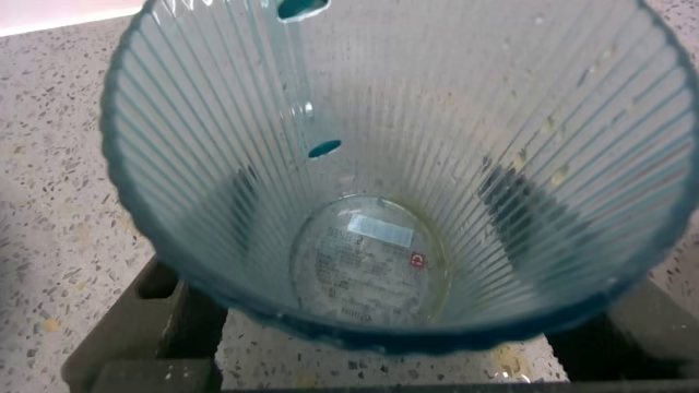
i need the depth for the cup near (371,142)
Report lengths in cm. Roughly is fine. Approximately 14 cm.
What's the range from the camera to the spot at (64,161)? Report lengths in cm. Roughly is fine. I'd say 17 cm.
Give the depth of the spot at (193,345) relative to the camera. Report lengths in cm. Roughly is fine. I'd say 8 cm.
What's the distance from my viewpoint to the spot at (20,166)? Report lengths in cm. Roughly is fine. It's 17 cm away.
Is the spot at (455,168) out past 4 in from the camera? yep
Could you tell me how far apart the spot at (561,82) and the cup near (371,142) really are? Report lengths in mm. They're about 67 mm apart.
